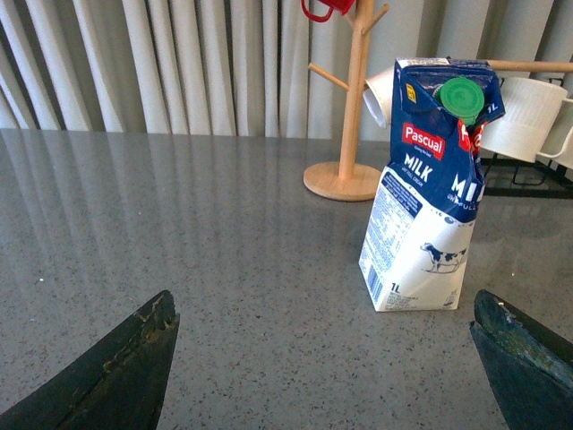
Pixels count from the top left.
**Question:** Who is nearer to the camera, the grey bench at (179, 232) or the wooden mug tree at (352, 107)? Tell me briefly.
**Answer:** The grey bench is the nearer one.

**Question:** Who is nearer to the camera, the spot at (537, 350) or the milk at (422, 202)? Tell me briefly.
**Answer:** The spot at (537, 350) is the nearer one.

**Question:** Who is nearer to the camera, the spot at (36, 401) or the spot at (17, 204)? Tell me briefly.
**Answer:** The spot at (36, 401) is the nearer one.

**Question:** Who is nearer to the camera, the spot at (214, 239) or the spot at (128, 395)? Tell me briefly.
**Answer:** The spot at (128, 395) is the nearer one.

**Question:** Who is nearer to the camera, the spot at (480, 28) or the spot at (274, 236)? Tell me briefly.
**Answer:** The spot at (274, 236) is the nearer one.

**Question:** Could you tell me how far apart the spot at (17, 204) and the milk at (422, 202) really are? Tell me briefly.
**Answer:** I get 0.49 metres.

